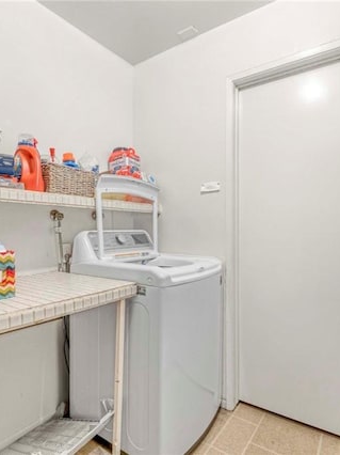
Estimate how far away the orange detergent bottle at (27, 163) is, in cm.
139.4
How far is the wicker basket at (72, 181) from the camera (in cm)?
150.9
